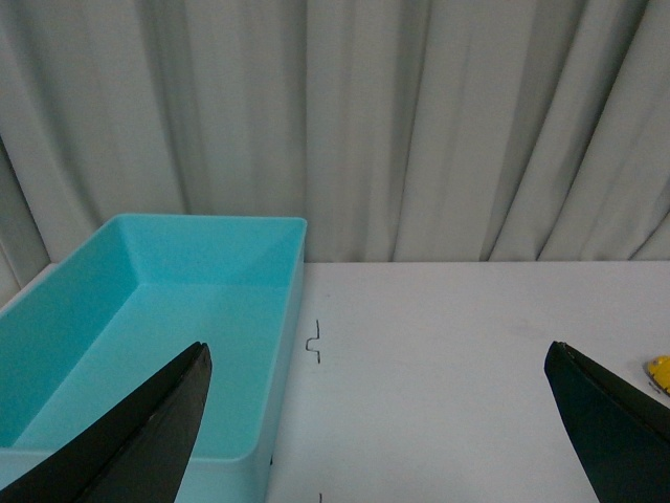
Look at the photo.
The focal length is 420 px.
Operator: Compare the depth of the spot at 342,487 and the spot at 418,211; which is closer to the camera?
Robot: the spot at 342,487
Operator: The spot at 490,353 and the spot at 563,401: distance?
Robot: 39.3cm
Operator: How far off is the spot at 563,401 from whoever took this picture?
Robot: 9.4cm
Operator: What is the depth value of the spot at 651,191?
Robot: 54.1cm
Operator: Need depth of the spot at 77,85 from the camera.
Robot: 45.9cm
